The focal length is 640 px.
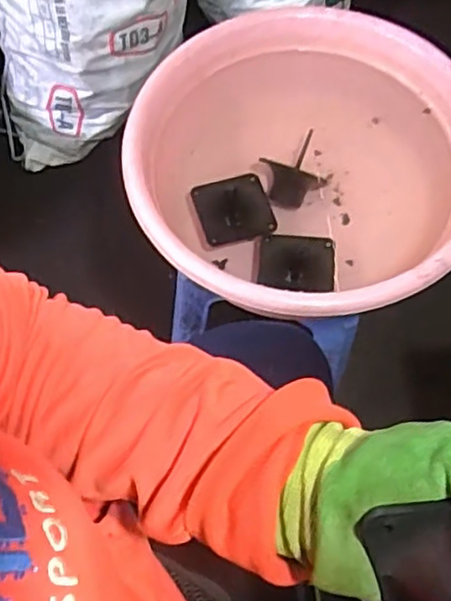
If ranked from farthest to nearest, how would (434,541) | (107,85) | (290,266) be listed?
1. (107,85)
2. (290,266)
3. (434,541)

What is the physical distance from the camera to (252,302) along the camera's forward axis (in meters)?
0.721

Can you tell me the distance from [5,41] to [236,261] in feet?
2.659

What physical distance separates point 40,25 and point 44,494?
3.948ft

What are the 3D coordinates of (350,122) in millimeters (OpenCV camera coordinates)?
(166, -231, 917)

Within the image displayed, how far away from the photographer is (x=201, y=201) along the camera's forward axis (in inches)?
33.19

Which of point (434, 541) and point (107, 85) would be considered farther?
point (107, 85)

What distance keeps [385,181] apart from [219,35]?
29.0 cm

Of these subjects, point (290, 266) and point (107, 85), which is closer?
point (290, 266)

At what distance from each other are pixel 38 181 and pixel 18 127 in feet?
0.404

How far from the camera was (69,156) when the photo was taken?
148.6cm

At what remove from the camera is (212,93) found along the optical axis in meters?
0.899

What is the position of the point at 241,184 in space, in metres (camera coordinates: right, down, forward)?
(0.018, -0.140, 0.840)

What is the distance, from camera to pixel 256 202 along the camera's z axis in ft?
2.733

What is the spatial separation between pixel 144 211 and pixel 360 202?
0.318 meters

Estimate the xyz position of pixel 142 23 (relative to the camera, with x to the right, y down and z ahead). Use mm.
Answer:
(-162, -513, 1292)

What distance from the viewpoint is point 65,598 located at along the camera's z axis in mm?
204

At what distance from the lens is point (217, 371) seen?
303 mm

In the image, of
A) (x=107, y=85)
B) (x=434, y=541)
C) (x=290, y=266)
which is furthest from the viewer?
(x=107, y=85)

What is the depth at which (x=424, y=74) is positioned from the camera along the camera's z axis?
0.880 m

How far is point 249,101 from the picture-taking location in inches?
35.55

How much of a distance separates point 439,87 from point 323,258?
0.876ft
